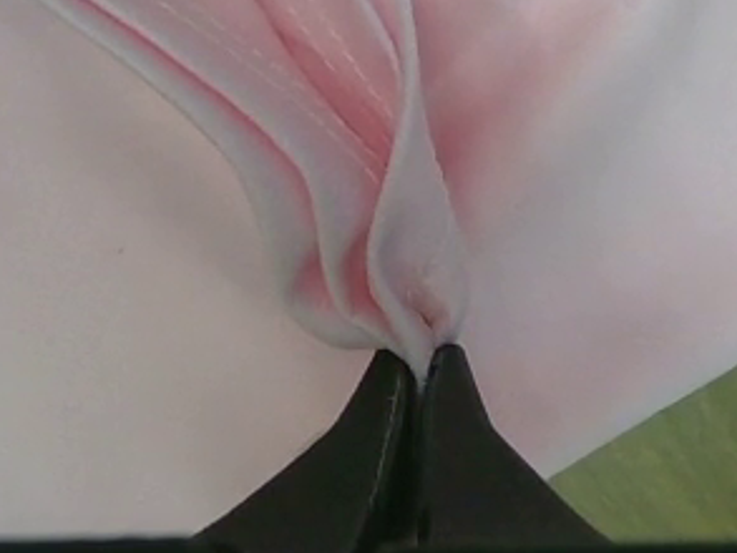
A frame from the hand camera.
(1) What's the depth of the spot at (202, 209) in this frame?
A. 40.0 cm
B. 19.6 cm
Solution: B. 19.6 cm
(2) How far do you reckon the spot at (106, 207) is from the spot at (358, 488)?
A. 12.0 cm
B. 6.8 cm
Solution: A. 12.0 cm
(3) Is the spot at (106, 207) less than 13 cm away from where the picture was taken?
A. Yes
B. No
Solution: B. No
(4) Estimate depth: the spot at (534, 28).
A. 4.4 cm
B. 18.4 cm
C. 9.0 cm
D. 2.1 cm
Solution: B. 18.4 cm
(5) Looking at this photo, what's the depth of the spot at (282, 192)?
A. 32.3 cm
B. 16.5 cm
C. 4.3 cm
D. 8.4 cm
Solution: B. 16.5 cm
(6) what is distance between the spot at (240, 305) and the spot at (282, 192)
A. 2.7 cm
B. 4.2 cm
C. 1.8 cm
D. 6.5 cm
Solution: B. 4.2 cm
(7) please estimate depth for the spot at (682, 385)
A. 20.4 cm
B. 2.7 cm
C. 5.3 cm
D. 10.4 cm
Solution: A. 20.4 cm
